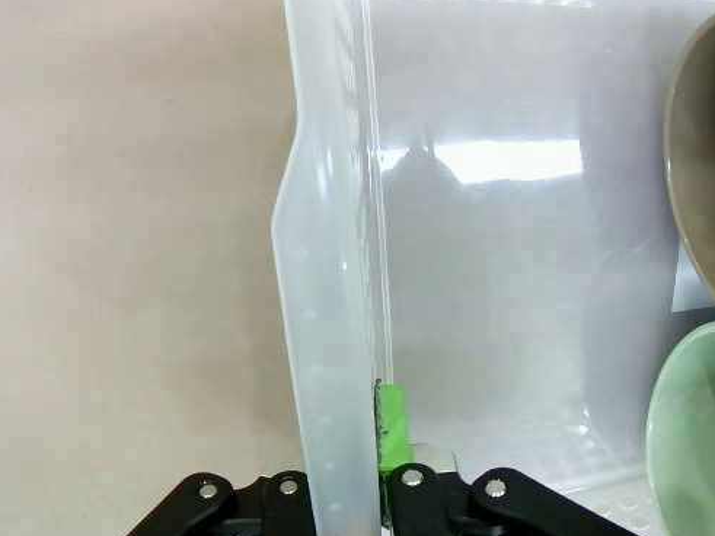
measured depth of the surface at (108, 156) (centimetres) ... 15.0
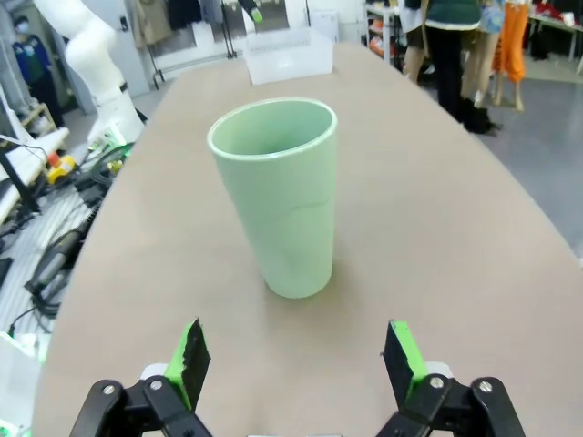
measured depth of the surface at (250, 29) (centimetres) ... 337.0
